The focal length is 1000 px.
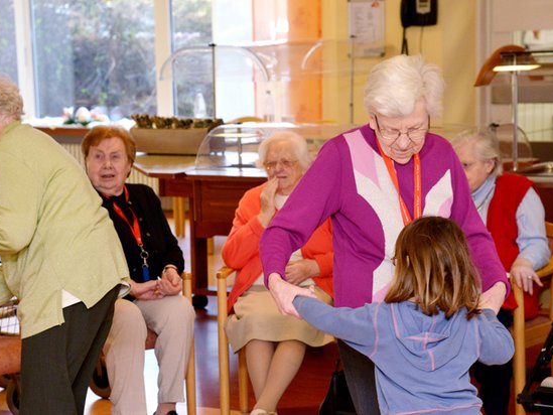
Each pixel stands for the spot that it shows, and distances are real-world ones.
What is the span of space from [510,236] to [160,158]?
11.2 feet

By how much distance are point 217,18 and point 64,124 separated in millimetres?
1863

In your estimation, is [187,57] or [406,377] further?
[187,57]

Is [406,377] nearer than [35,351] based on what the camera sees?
Yes

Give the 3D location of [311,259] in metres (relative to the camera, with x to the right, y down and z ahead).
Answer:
(0.13, 0.19, 3.73)

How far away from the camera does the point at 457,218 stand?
2.43 metres

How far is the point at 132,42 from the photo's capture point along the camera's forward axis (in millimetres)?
10120

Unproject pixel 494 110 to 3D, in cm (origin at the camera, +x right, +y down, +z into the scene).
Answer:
(153, -68, 700)

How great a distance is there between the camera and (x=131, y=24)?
10.1 m

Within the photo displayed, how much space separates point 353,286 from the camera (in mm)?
2375

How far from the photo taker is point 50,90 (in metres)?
10.5

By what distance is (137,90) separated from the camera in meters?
10.2

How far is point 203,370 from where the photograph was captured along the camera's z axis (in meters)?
4.43

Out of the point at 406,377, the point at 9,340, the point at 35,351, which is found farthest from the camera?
the point at 9,340

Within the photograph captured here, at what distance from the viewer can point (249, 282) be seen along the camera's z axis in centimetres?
375

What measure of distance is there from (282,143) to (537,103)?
3.47 metres

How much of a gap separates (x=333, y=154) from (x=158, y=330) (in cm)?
138

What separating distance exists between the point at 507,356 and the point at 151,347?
1611 mm

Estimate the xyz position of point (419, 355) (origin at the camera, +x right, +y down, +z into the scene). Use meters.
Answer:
(0.32, 0.33, 2.21)

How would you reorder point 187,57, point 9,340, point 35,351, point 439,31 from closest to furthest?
point 35,351, point 9,340, point 439,31, point 187,57

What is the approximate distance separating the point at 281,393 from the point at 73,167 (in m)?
1.24

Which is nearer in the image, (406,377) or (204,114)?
(406,377)

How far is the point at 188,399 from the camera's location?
11.6ft
